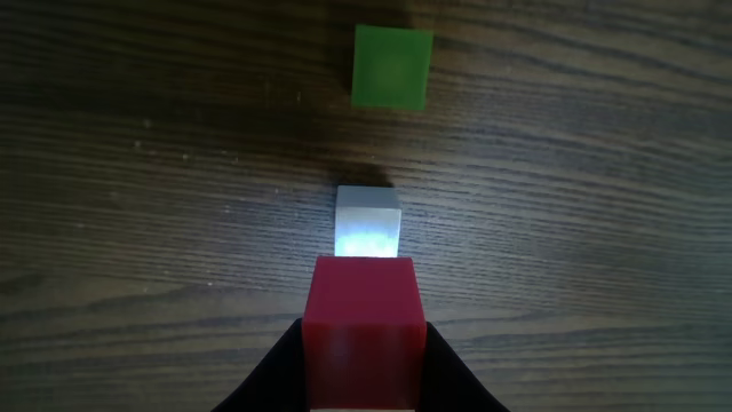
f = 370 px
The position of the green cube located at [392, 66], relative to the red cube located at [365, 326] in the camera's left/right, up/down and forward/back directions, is 1 centimetre to the right, 7 centimetres up and 5 centimetres forward.
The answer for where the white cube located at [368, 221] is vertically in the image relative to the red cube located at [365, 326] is up.
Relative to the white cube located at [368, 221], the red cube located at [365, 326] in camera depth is closer.
